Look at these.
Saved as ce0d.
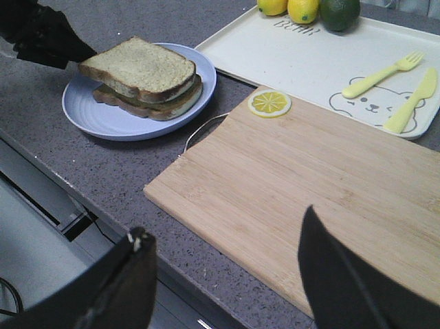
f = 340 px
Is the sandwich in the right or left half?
left

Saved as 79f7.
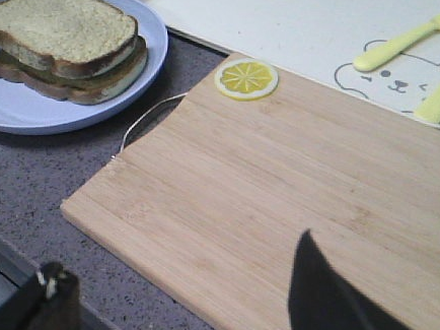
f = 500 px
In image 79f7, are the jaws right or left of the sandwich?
right

